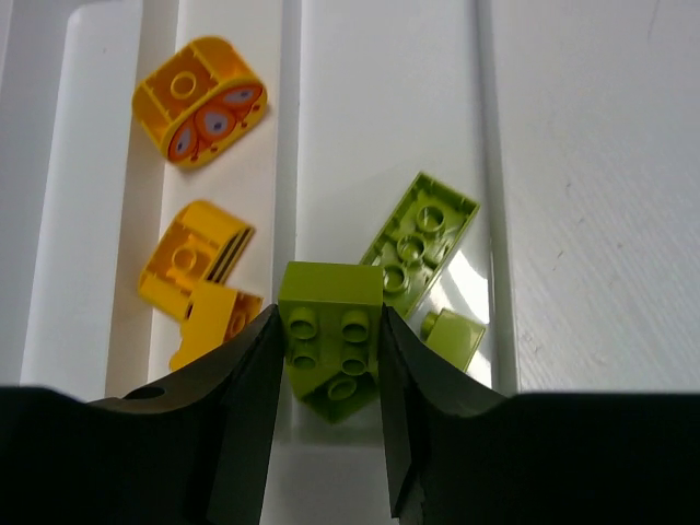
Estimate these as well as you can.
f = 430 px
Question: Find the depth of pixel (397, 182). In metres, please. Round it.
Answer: That's 0.22 metres.

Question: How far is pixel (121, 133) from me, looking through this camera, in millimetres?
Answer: I'd estimate 255 millimetres.

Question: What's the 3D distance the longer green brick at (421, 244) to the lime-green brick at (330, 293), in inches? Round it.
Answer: Around 3 inches.

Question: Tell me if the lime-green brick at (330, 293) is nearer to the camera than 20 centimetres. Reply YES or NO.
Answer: YES.

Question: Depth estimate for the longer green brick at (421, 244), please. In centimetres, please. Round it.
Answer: 19 centimetres or so.

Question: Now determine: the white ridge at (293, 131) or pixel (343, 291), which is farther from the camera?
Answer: I think the white ridge at (293, 131).

